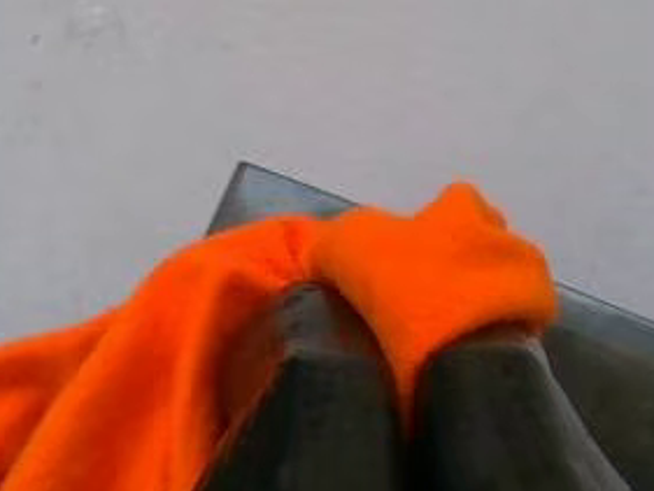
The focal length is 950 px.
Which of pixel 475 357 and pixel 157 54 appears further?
pixel 157 54

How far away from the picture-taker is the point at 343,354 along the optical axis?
0.232 feet

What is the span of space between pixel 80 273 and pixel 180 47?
0.525 feet

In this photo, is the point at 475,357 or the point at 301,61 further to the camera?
the point at 301,61

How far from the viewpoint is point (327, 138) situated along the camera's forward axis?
22.03 inches

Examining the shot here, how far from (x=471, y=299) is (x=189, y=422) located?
27 millimetres

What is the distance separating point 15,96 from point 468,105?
1.008 feet

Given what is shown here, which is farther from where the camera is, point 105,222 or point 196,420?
point 105,222

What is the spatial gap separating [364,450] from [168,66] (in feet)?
1.83

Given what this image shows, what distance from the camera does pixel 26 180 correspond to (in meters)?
0.63

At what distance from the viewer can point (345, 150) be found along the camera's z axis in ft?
1.82

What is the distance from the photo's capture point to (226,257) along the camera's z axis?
99 mm

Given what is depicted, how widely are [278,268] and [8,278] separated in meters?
0.58

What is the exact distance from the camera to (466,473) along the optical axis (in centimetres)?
6.3

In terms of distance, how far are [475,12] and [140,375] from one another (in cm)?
47.3

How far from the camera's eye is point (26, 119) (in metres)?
0.63

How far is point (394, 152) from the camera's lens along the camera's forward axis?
21.51 inches

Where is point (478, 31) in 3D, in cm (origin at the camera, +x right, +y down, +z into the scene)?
(8.5, -12.0, 53.2)

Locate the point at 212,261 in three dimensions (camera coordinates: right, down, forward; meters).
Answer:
(-0.012, 0.002, 0.099)

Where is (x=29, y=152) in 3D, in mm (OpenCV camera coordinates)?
(-200, -63, 630)

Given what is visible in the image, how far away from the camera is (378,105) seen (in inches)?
21.68
